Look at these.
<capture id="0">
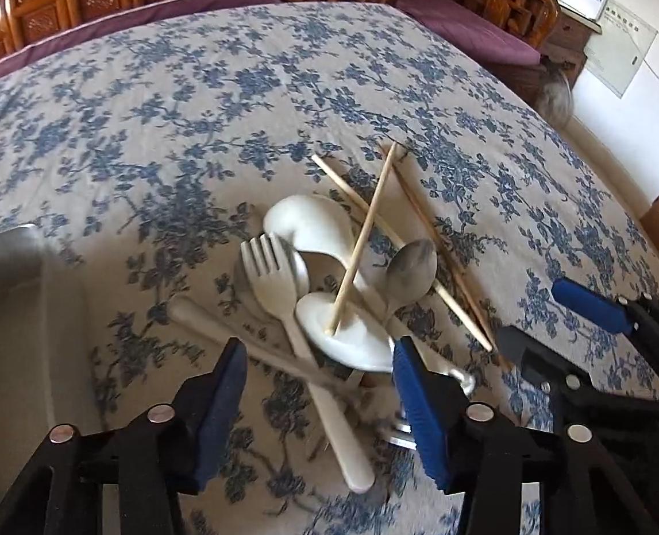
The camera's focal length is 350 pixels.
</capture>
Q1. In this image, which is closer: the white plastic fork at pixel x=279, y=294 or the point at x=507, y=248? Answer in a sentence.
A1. The white plastic fork at pixel x=279, y=294 is the nearer one.

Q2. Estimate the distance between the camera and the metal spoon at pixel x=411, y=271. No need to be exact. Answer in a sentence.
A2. I'd estimate 207 millimeters.

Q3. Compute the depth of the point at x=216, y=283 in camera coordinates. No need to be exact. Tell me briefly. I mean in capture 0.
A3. 207 millimeters, roughly.

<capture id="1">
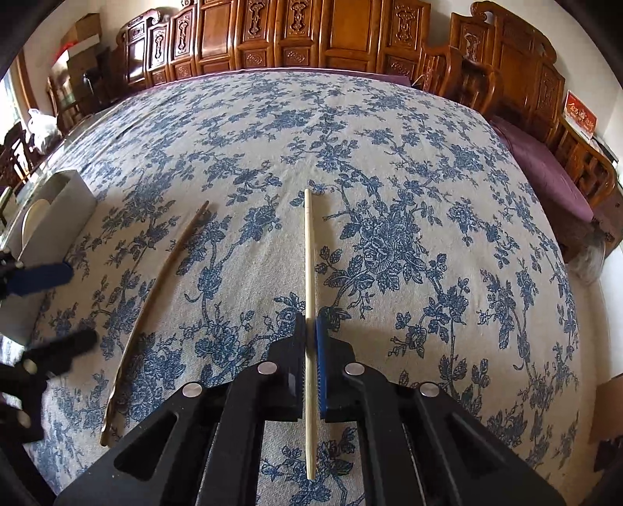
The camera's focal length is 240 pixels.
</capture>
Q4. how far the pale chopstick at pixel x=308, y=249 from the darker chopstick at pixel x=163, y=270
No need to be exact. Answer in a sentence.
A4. I get 105 millimeters.

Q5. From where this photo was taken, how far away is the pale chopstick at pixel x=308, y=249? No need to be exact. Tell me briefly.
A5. Maybe 153 millimeters.

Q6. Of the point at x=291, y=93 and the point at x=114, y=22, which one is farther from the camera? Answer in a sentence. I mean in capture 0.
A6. The point at x=114, y=22 lies farther out.

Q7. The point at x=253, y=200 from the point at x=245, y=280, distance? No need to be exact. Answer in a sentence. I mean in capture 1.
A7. It's about 72 millimeters.

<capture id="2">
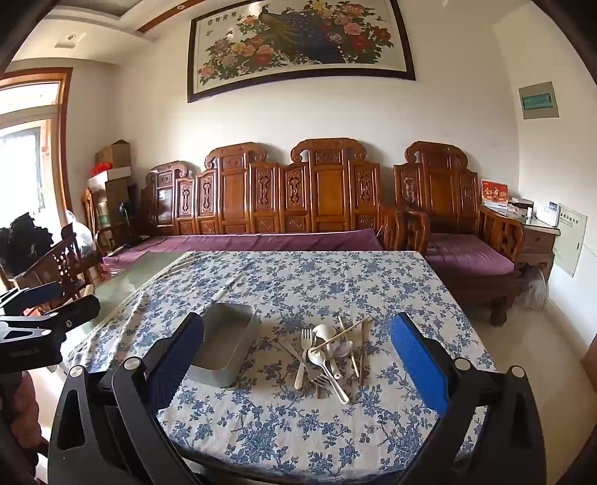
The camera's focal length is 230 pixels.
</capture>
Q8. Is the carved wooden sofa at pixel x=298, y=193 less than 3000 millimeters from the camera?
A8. yes

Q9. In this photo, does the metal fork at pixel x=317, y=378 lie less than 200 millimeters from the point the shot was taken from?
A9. no

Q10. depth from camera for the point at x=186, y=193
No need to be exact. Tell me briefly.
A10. 1727 millimeters, roughly.

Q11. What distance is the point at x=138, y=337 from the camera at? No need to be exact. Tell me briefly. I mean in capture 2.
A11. Estimated at 479 millimeters.

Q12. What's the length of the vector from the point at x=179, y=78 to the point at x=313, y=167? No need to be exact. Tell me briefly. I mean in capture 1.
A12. Close to 1488 millimeters.

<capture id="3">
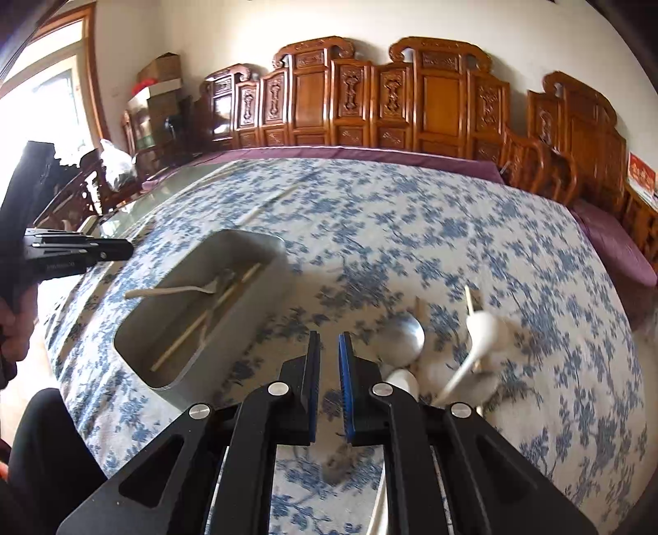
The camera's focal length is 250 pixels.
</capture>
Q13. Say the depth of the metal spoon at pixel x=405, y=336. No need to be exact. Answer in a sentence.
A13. Its depth is about 233 millimeters.

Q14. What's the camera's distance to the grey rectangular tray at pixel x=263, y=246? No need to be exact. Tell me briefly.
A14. 305 millimeters.

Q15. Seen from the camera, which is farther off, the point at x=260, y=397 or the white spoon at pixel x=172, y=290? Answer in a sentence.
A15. It would be the white spoon at pixel x=172, y=290.

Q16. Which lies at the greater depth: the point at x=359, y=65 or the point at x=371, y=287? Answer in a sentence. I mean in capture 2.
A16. The point at x=359, y=65 is the more distant one.

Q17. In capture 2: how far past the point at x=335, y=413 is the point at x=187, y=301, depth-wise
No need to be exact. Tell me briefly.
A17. Looks like 343 millimeters.

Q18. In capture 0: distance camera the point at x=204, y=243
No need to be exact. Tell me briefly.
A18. Somewhere near 221 millimeters.

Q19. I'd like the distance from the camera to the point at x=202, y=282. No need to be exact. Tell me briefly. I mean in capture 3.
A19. Maybe 308 millimeters.

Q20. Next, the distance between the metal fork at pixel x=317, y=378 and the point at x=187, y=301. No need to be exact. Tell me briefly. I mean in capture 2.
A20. Somewhere around 475 millimeters.

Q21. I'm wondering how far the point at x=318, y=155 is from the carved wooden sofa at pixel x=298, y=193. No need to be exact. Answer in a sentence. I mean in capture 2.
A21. My estimate is 306 millimeters.

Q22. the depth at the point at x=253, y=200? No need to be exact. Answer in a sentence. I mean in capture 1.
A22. It's roughly 184 millimeters from the lens.

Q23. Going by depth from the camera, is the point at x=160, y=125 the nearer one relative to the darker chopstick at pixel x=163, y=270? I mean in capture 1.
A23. no

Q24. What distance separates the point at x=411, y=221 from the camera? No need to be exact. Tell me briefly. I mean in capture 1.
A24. Close to 173 millimeters.

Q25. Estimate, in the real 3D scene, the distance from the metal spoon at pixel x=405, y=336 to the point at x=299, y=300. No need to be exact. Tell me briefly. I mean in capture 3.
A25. 123 millimeters

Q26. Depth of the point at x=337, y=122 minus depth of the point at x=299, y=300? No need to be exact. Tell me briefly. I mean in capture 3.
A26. by 889 millimeters

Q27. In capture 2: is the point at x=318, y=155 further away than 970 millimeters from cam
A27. yes

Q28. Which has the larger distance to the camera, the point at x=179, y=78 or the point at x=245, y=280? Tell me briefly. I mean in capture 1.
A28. the point at x=179, y=78

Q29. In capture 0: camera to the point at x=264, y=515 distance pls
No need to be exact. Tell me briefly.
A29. Maybe 143 millimeters.

